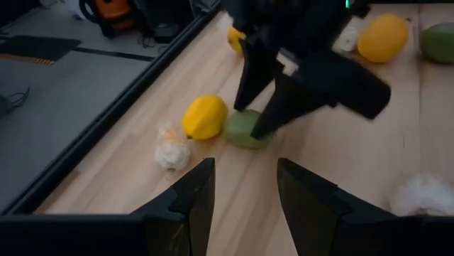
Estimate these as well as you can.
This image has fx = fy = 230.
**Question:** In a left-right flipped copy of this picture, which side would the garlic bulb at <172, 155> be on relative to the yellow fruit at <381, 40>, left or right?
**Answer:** Right.

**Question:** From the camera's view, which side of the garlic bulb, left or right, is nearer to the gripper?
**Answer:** Right.

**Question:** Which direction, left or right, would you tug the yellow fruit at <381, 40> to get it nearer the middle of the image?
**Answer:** Left.

